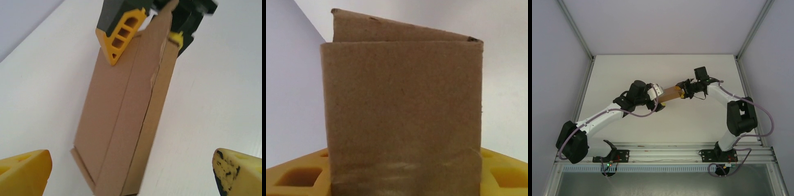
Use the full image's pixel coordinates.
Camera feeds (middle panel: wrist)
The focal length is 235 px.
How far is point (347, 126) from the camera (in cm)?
6.0
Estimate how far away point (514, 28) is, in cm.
17.5
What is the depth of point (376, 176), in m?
0.061
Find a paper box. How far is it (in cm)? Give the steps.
Location: (402, 104)
Opposite edges: (325, 110), (480, 110)
Size in the image = 480 - 325 = 155 px
Real size ~ 4.0 cm
Distance from the camera = focal length * real size / size in the image = 235 * 4.0 / 155 = 6.1 cm
